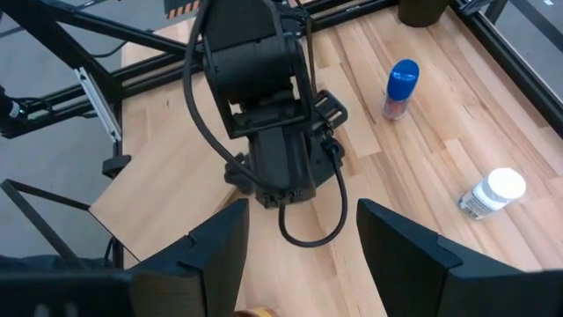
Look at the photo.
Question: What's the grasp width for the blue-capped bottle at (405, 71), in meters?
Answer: Measured across, the blue-capped bottle at (405, 71) comes to 0.037 m.

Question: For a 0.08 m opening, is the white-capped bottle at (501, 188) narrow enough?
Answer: Yep

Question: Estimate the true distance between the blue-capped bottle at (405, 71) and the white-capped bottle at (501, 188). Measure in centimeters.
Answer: A string stretched from the blue-capped bottle at (405, 71) to the white-capped bottle at (501, 188) would measure 20.2 cm.

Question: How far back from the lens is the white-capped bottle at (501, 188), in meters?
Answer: The white-capped bottle at (501, 188) lies at roughly 0.340 m from the camera.

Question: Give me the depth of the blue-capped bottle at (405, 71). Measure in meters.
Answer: In camera coordinates, the blue-capped bottle at (405, 71) has a depth of 0.423 m.

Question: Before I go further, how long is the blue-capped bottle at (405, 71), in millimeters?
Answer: At its longest, the blue-capped bottle at (405, 71) measures roughly 99 mm.

